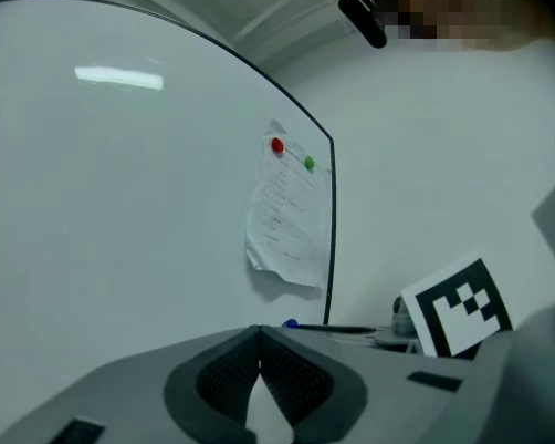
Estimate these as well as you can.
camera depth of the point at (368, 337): 10.8 cm.
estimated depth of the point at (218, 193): 21.1 cm.
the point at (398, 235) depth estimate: 48.1 cm.
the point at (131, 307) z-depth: 11.3 cm.
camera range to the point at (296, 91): 113.5 cm.
